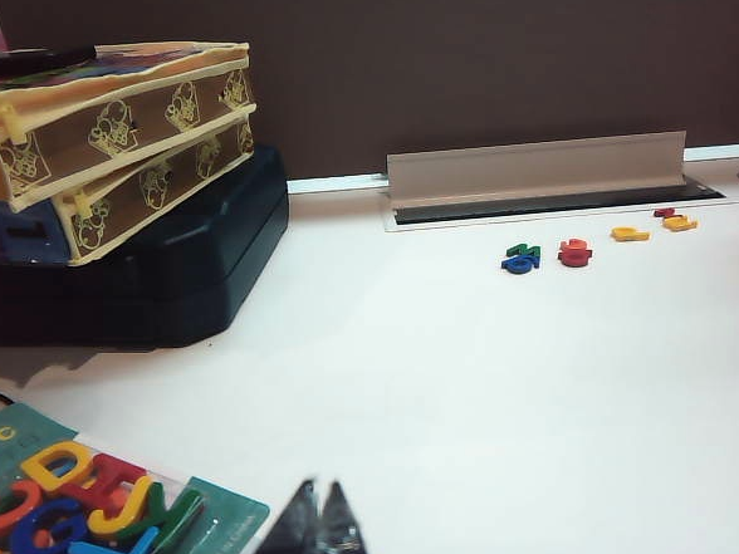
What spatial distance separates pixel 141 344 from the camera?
442mm

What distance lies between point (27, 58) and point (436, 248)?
0.387 metres

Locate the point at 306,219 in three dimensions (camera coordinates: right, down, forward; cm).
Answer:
(-7.5, -6.8, 67.0)

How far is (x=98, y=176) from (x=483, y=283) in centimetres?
31.1

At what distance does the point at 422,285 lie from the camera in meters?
0.503

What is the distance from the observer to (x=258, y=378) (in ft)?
1.307

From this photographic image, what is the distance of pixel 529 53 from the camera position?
0.680m

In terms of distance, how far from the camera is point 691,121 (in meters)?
0.730

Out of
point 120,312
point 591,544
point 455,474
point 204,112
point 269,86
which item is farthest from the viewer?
point 269,86

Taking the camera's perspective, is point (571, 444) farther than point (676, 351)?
No

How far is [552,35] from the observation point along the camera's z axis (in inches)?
26.44

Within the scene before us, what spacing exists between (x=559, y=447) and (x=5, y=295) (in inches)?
15.66

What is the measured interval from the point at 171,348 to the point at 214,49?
24.2 cm

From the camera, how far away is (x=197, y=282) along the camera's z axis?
0.424 m

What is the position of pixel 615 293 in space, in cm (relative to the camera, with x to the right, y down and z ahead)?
(20.2, 1.3, 46.9)

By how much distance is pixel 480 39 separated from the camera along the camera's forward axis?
67.0 cm

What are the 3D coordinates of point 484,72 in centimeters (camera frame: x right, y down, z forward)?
(13.9, -24.7, 68.8)

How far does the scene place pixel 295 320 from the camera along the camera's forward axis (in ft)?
1.522

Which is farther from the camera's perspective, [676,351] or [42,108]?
[676,351]

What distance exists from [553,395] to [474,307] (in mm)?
119

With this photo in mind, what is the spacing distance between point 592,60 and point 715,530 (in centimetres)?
57.6

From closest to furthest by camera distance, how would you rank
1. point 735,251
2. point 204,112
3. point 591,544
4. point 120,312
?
point 591,544 < point 120,312 < point 204,112 < point 735,251

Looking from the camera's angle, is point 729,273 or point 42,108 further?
point 729,273
